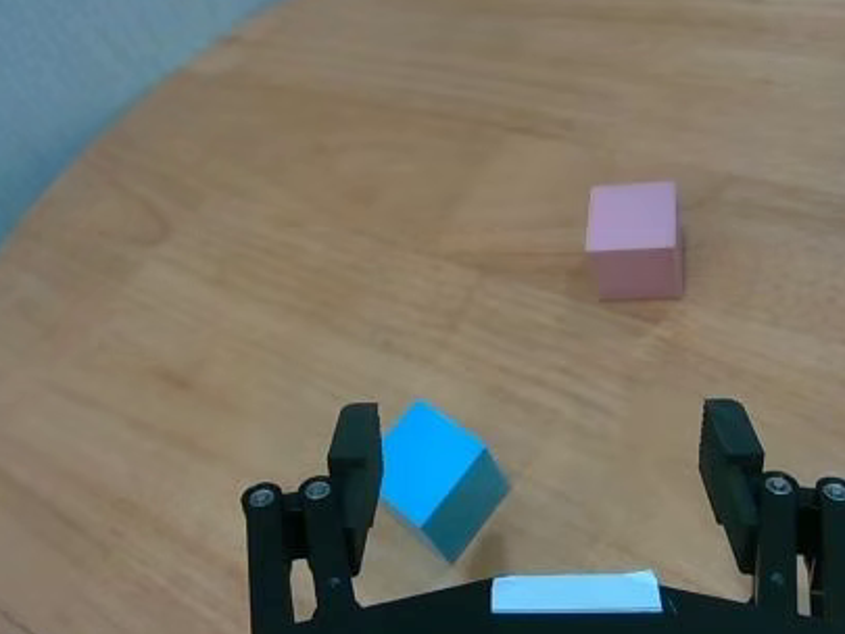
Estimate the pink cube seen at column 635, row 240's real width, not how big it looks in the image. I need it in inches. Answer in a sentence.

The pink cube seen at column 635, row 240 measures 1.2 in across.

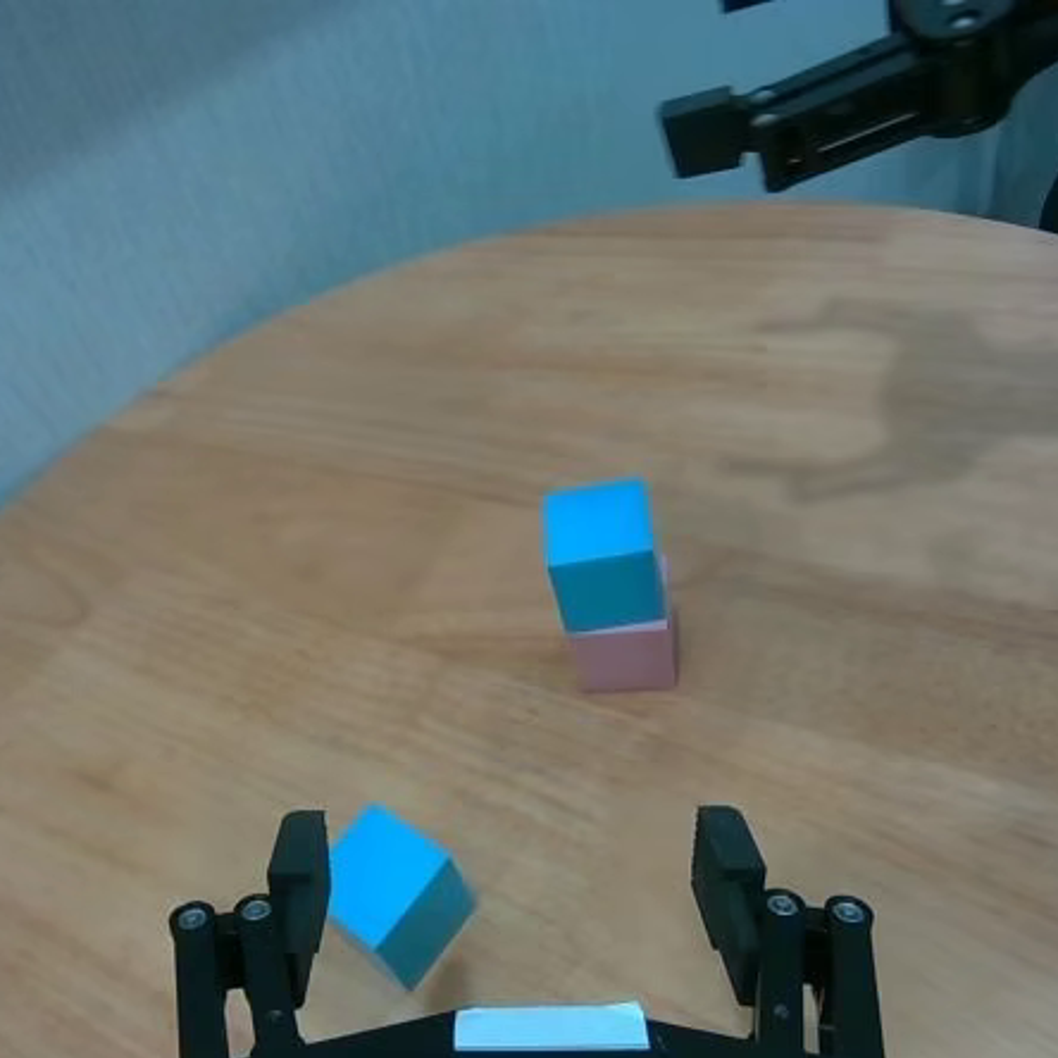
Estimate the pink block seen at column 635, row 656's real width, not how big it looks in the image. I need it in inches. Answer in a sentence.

The pink block seen at column 635, row 656 measures 1.2 in across.

